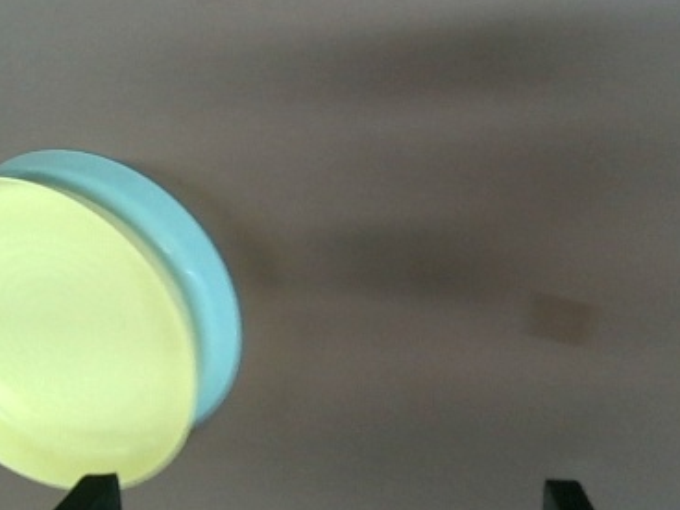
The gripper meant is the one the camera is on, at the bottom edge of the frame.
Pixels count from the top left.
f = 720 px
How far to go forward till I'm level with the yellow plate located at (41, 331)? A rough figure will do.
Something like 218mm.
